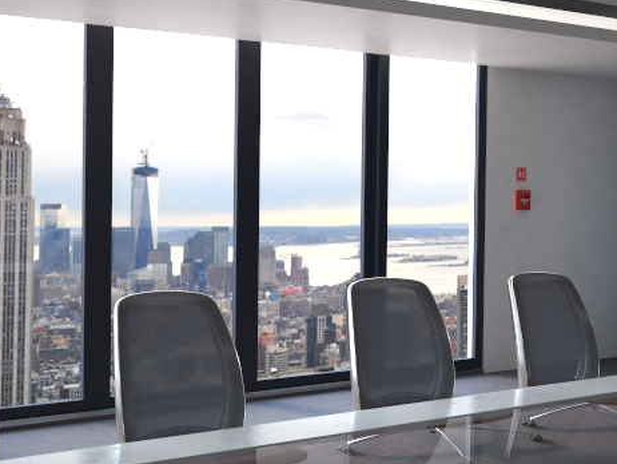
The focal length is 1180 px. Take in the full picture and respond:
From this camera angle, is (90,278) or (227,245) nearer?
(90,278)

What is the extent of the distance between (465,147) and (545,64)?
934 millimetres

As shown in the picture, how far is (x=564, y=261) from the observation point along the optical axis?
34.0ft

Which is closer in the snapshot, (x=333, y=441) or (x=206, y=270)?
(x=333, y=441)

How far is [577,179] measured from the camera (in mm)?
10420

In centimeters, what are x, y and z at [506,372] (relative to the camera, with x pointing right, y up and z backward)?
(167, -118, -988)

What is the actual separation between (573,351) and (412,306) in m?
0.87

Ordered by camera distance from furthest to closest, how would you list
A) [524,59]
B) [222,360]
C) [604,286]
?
[604,286], [524,59], [222,360]

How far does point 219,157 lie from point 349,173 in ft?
3.77

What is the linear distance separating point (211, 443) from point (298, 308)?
5151mm

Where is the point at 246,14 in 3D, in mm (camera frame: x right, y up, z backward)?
(-360, 1271, -6934)

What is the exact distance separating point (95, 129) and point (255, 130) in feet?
4.05

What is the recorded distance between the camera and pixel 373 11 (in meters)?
6.71

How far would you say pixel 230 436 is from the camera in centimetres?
379

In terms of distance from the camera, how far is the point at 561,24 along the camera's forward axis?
24.8 feet

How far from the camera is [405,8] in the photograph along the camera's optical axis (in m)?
6.80

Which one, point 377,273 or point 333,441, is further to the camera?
point 377,273

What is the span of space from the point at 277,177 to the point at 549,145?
2.80m

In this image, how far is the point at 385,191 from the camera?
918 centimetres

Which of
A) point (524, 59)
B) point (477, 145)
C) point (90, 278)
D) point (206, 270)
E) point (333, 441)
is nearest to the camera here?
point (333, 441)

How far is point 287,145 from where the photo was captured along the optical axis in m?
8.73

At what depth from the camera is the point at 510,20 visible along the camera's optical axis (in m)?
7.30

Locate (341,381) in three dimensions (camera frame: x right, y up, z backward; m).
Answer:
(0.25, -1.14, -9.03)
